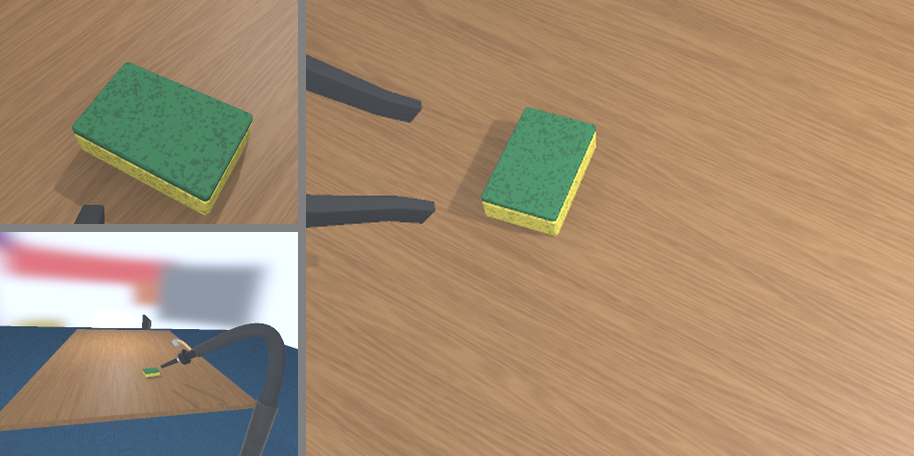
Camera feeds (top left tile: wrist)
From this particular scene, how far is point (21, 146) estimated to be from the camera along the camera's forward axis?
0.907 ft

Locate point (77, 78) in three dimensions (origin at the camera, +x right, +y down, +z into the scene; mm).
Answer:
(-54, -25, 306)

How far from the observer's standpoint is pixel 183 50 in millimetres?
311

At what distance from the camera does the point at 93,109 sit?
253 millimetres

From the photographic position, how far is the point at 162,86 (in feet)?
0.846

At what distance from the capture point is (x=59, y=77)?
0.308m

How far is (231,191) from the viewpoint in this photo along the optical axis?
0.794 ft

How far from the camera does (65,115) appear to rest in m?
0.287

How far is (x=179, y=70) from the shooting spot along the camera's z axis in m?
0.300

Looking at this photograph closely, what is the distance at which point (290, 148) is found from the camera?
253 millimetres

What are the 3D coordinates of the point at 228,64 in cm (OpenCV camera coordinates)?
(6.0, -3.5, 29.7)

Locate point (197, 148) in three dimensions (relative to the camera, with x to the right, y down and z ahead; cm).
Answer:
(2.8, 2.1, 22.9)
